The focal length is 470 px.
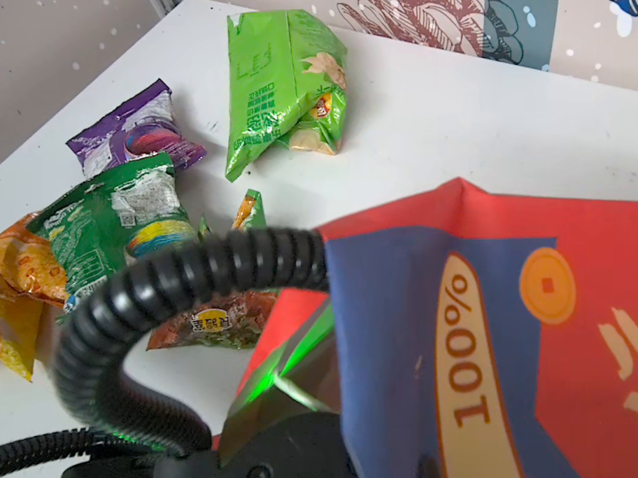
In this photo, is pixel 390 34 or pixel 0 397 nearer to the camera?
pixel 0 397

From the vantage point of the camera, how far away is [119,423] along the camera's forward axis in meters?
0.111

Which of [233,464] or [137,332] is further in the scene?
[233,464]

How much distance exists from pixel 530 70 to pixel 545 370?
0.504m

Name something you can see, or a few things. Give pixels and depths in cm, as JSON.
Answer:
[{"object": "purple packet", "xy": [137, 129], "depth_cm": 56.4}, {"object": "green packet", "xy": [287, 89], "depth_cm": 49.9}]

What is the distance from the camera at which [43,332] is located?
506mm

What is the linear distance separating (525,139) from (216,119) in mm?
379

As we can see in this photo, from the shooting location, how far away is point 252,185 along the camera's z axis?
54.7 cm

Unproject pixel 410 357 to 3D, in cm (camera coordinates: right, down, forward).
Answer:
(1.9, 2.2, 9.6)

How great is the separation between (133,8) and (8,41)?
0.189 m

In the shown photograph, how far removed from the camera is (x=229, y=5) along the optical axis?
2.501ft

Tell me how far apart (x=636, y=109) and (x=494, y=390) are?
1.620 feet

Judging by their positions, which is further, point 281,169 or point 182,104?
point 182,104

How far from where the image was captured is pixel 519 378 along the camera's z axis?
11.3 cm

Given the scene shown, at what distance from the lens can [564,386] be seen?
0.383 feet

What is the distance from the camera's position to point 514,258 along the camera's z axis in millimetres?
134

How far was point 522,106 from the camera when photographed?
50.1 cm

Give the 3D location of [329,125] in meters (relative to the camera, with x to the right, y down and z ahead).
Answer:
(0.016, -0.117, 0.514)
